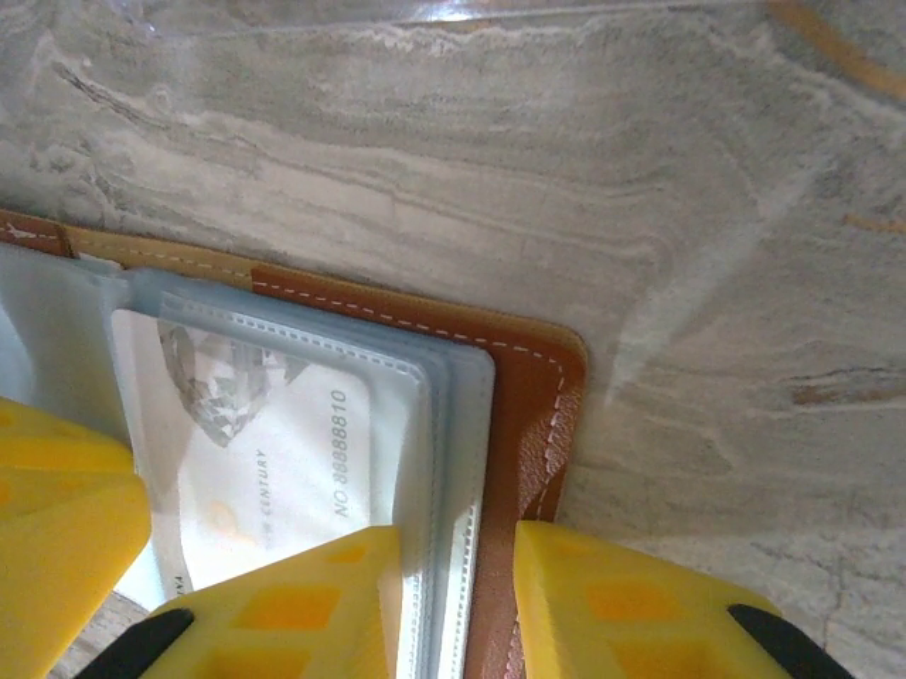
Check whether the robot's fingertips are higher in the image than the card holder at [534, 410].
No
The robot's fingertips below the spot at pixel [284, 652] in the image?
No
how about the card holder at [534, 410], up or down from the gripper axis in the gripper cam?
Up
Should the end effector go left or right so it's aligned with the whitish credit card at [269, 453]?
Left
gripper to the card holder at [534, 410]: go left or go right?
Right
